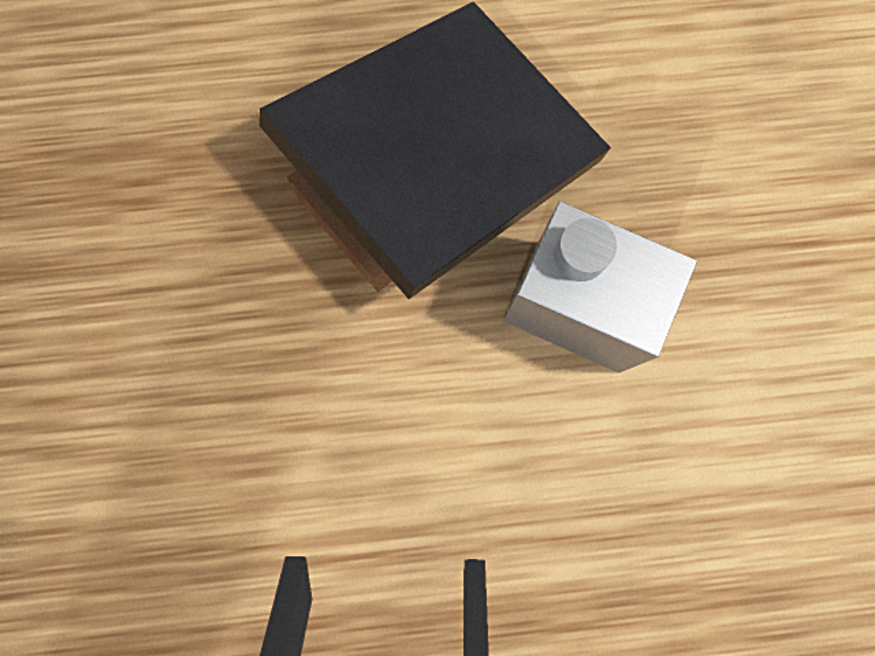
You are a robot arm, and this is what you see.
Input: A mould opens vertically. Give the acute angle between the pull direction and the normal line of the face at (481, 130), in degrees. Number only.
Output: 19
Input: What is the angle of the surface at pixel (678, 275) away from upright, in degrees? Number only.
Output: 90
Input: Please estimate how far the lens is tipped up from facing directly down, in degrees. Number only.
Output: 10
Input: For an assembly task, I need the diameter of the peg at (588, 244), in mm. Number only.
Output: 23
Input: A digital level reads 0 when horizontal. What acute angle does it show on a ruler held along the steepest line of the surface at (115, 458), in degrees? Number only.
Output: 0
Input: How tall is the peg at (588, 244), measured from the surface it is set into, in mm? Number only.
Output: 16
